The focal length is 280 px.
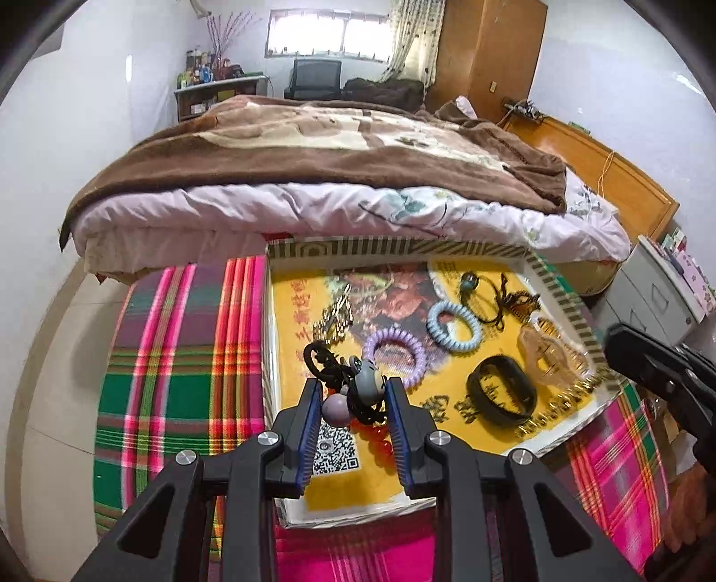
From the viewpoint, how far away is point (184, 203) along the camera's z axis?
17.41 inches

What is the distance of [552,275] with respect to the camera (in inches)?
11.21

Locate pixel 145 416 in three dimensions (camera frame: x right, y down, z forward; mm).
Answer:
(-161, 90, 146)

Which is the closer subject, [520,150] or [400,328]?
[400,328]

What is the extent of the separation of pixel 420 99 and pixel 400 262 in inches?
97.64

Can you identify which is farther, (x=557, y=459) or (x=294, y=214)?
(x=294, y=214)

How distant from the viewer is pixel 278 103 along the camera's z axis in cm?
132.8

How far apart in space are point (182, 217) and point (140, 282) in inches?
10.48

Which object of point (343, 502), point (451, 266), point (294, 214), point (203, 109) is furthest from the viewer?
point (203, 109)

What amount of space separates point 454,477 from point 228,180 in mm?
598

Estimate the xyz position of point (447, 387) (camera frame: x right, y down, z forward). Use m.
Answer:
(0.071, 0.074, 0.200)

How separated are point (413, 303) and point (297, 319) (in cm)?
10.8

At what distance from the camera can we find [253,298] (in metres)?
0.242

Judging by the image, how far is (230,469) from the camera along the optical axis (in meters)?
0.060

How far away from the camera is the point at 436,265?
1.011 ft

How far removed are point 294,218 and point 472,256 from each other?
334mm

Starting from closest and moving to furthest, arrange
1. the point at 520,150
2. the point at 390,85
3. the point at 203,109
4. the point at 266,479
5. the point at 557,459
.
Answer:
the point at 266,479, the point at 557,459, the point at 520,150, the point at 203,109, the point at 390,85

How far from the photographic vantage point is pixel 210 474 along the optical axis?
5.9 centimetres

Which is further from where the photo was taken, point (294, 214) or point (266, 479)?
point (294, 214)

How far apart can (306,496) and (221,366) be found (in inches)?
4.54

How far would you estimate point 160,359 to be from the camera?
0.183 m

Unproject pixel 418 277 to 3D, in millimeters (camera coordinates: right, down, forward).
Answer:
(64, -14, 288)

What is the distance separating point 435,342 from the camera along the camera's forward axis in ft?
0.751
